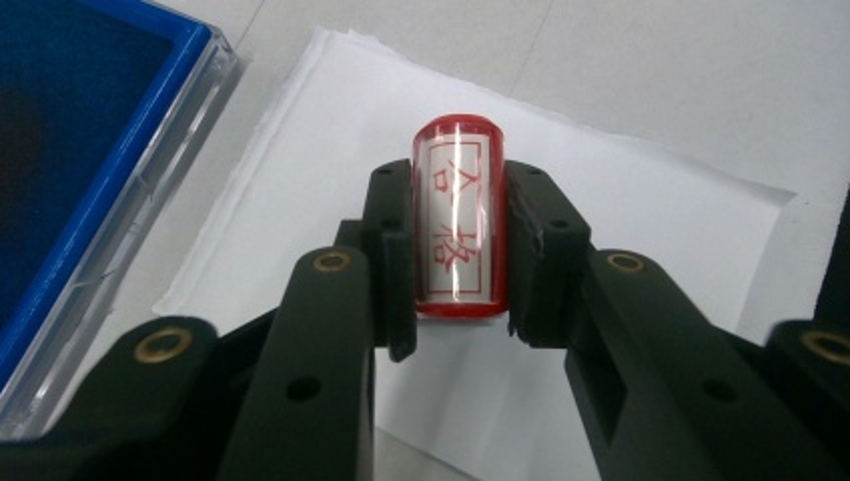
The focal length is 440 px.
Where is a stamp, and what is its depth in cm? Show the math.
Position in the image: (458, 219)
Endpoints: (459, 115), (459, 317)
Apparent size = 317 − 115 = 202 px
Physical size ≈ 4.6 cm
Distance from the camera = focal length × physical size ÷ apparent size = 440 × 4.6 ÷ 202 = 10.0 cm
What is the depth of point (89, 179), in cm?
12.4
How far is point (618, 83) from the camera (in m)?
0.143
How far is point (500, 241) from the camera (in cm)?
9.8
